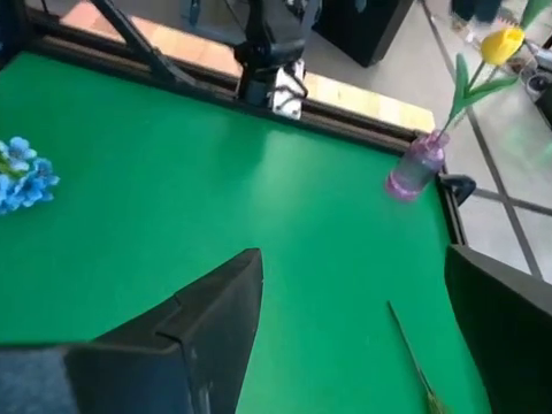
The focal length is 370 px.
**To get my fingers lined up with the yellow tulip, which way and how far do I move sideways?
[A] 0.19 metres left
[B] 0.19 metres right**
B

**Would the yellow tulip remain out ahead of the end effector after it moves 0.57 metres forward?
[A] Yes
[B] No**
B

